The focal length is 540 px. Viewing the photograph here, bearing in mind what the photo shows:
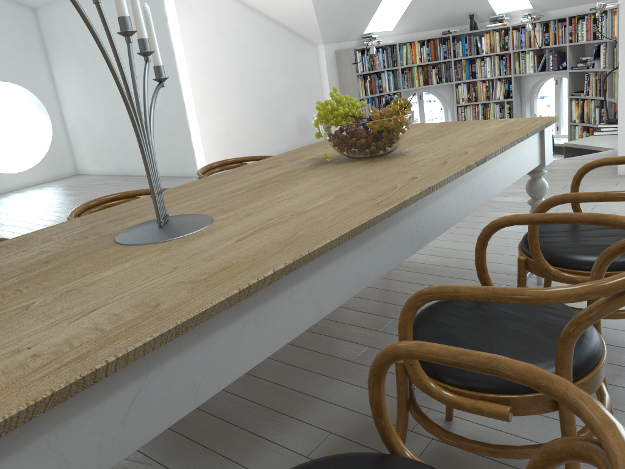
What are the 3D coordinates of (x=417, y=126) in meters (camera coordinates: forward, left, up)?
(2.75, -0.54, 0.47)

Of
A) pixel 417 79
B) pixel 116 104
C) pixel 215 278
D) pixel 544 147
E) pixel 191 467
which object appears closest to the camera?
pixel 215 278

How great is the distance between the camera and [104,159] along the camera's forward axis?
842cm

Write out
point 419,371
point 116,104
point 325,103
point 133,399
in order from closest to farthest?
point 133,399 → point 419,371 → point 325,103 → point 116,104

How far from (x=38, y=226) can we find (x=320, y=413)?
466 centimetres

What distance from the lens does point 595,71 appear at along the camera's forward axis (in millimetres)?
7457

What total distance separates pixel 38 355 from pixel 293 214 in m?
0.74

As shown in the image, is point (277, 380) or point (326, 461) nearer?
point (326, 461)

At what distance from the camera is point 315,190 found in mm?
1665

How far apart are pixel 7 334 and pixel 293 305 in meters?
0.53

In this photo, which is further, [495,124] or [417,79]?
[417,79]

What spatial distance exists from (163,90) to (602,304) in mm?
6736

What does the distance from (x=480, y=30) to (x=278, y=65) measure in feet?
11.3

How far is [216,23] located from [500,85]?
4799 millimetres

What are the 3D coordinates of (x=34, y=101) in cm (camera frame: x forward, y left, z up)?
(863, 444, 187)

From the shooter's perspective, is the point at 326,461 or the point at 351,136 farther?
the point at 351,136

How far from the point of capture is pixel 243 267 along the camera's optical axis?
3.56ft

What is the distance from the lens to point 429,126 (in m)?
2.69

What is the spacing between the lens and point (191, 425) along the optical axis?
76.3 inches

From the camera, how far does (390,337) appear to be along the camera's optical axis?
7.68ft

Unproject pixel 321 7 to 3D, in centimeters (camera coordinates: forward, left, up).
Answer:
(725, -13, 282)

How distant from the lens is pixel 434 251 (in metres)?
3.25

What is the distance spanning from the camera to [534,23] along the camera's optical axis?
8323 millimetres
